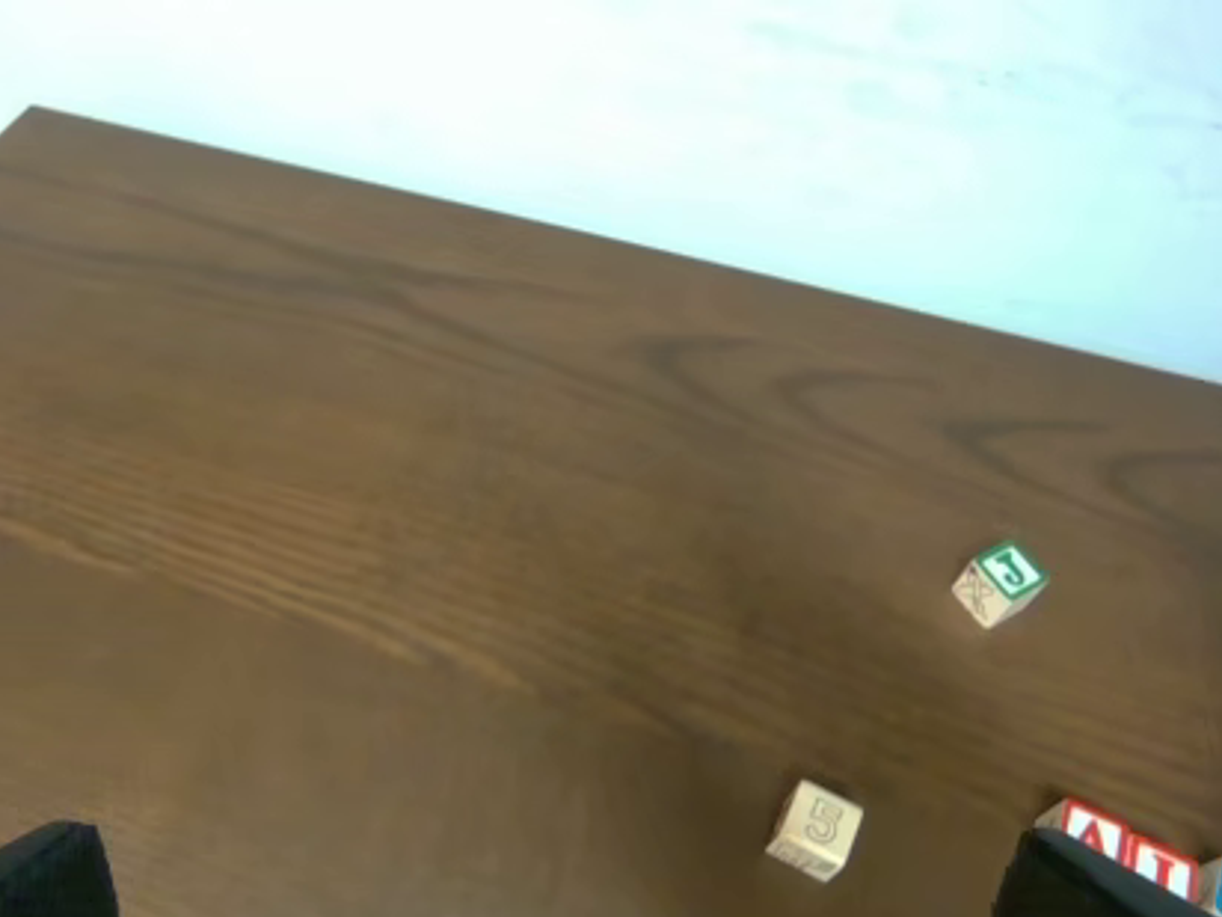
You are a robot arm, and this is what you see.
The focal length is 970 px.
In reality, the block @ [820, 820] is 33 mm wide.
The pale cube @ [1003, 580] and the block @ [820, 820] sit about 174 mm from each other.
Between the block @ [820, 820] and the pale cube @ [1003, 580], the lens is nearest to the block.
